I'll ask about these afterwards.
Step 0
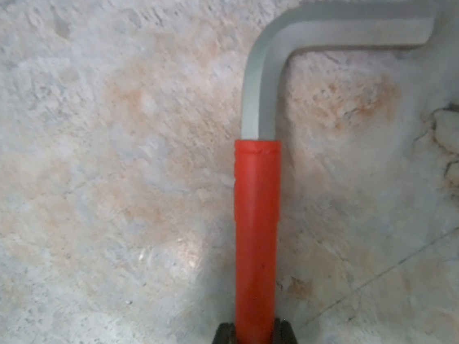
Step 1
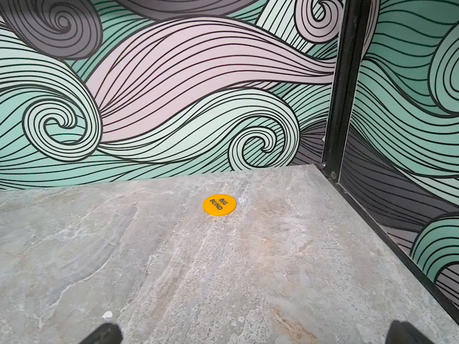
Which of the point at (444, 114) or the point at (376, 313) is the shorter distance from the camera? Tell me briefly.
The point at (376, 313) is nearer.

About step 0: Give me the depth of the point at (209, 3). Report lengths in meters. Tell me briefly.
Looks like 0.083 m.

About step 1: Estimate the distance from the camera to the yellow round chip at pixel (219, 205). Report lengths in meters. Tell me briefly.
Estimated at 0.402 m.

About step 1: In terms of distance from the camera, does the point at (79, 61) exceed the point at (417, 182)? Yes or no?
yes

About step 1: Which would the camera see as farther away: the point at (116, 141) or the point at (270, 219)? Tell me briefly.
It's the point at (116, 141).

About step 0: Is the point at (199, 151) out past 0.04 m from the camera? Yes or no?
yes

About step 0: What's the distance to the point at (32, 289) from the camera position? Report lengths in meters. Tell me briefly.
About 0.104 m from the camera.

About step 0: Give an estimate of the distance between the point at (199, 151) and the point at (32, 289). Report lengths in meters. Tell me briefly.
I'd say 0.079 m.

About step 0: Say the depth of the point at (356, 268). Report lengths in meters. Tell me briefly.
About 0.089 m from the camera.

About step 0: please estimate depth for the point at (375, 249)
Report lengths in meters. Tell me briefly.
I'd estimate 0.088 m.

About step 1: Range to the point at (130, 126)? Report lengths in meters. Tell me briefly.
0.490 m from the camera.

